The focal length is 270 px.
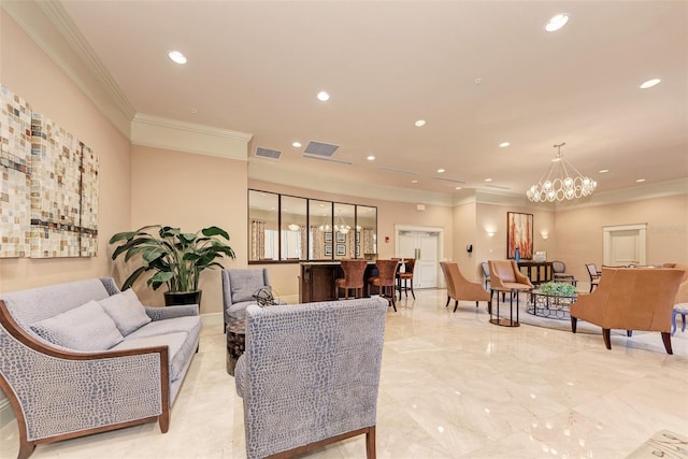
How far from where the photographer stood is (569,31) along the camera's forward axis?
2.33 m

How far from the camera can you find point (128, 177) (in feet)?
12.7

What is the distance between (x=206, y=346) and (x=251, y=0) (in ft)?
12.1

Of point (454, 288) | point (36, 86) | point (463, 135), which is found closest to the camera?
point (36, 86)

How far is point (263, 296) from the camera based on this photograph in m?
3.95

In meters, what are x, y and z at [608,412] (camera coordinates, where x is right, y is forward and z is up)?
(2.04, 2.09, -1.41)

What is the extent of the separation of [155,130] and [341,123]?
9.27 ft

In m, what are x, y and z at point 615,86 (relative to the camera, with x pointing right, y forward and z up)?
(3.10, 3.10, 1.63)

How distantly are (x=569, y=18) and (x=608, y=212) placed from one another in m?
9.03

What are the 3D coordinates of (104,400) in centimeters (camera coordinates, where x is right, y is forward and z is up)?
(-147, 167, -105)

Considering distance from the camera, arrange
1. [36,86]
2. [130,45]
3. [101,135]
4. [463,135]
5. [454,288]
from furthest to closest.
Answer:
[454,288], [463,135], [101,135], [130,45], [36,86]

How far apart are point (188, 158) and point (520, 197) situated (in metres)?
9.80

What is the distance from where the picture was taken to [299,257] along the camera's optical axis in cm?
671

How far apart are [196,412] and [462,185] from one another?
7.91 metres

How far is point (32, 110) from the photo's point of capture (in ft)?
6.88

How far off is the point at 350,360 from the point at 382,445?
0.79 metres

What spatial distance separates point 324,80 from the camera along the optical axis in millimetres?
3090

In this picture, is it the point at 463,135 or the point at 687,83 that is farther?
the point at 463,135

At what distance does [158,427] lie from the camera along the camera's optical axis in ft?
6.27

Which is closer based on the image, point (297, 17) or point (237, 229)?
point (297, 17)

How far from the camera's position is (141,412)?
176 cm

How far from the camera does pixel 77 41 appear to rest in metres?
2.52

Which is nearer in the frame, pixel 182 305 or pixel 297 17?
pixel 297 17
